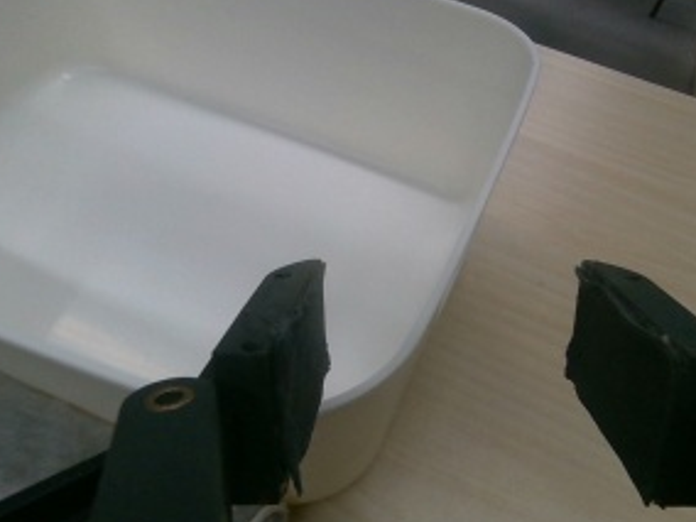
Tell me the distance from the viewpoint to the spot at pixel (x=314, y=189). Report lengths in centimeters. Roughly 28.4 centimeters
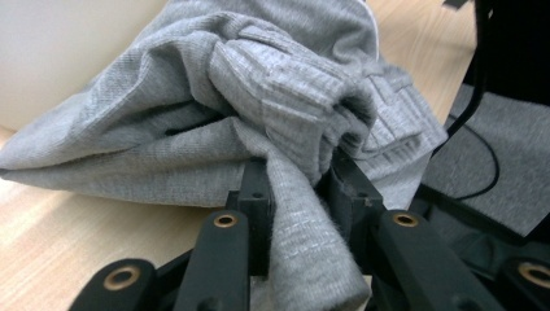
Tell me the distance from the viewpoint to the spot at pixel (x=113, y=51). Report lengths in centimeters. Roughly 19.3 centimeters
